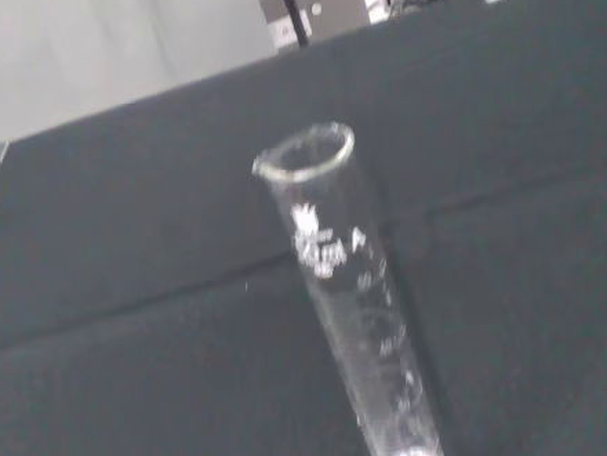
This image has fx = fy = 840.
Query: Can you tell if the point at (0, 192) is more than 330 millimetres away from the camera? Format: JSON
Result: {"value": true}
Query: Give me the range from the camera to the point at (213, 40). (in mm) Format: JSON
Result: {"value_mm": 1922}
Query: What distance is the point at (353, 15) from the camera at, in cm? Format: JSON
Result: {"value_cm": 211.8}
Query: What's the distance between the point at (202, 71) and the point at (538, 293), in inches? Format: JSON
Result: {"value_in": 62.5}
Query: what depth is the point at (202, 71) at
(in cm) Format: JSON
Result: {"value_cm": 195.6}
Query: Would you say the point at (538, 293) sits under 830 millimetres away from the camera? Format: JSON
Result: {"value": true}
